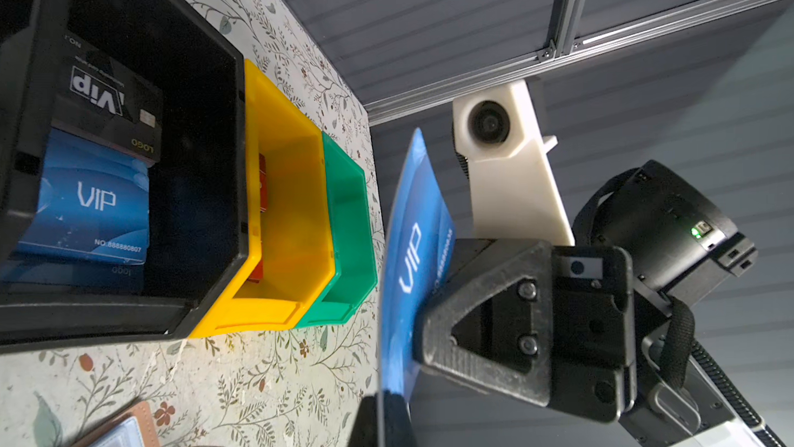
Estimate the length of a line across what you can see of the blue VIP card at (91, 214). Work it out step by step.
Real size ≈ 6.4 cm
Edges: (78, 259), (112, 148)
Size in pixels = √((112 - 78)² + (259 - 148)²) = 116 px
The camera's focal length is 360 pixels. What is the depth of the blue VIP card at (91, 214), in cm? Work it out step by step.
Distance = focal length × real size / size in pixels = 360 × 6.4 / 116 = 19.9 cm
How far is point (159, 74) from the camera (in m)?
0.254
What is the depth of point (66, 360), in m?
0.191
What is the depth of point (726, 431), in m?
0.234
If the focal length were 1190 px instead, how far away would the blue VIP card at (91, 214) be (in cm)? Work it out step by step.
Distance = focal length × real size / size in pixels = 1190 × 6.4 / 116 = 65.7 cm
